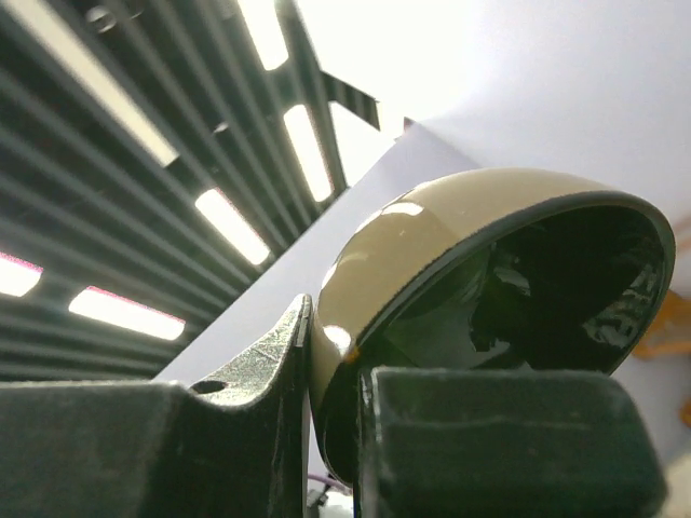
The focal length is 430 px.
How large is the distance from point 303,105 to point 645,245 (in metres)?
2.690

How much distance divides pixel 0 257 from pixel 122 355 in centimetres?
137.6

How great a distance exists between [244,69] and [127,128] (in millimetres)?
655

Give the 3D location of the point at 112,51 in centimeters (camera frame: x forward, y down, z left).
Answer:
(163.7, -79.8, 93.9)

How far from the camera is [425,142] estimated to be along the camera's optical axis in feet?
3.484

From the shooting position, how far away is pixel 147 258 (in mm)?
2537

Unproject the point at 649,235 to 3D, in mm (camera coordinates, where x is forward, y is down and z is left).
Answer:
(119, -6, -84)

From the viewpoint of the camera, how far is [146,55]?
1.733 m

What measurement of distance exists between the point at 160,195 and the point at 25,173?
25.81 inches

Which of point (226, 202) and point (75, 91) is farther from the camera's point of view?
point (226, 202)

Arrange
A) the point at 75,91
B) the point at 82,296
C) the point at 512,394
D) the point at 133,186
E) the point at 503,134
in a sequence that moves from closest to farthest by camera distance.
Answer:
the point at 512,394 < the point at 503,134 < the point at 75,91 < the point at 133,186 < the point at 82,296

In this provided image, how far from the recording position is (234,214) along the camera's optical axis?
279.7 centimetres

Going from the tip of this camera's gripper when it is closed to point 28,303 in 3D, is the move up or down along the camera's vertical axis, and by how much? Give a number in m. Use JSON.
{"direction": "down", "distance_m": 0.226}

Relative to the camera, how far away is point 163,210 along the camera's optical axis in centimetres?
236.3

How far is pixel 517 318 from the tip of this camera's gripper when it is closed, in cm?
6.9

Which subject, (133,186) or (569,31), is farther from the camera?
(133,186)

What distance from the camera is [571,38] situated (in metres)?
0.562

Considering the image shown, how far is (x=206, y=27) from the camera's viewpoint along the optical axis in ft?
6.114

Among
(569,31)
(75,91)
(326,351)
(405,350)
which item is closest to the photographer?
(326,351)

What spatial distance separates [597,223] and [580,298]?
0.112 feet

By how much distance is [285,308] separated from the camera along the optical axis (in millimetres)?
1009

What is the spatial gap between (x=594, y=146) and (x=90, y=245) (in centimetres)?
230.7

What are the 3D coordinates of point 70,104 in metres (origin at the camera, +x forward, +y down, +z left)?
(1.660, -0.600, 1.119)

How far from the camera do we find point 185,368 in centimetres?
101.0

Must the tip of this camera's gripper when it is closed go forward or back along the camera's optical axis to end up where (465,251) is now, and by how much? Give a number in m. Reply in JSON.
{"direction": "back", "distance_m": 0.061}

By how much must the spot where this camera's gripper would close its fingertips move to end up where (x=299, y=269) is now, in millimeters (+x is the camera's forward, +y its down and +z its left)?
(883, 16, 128)
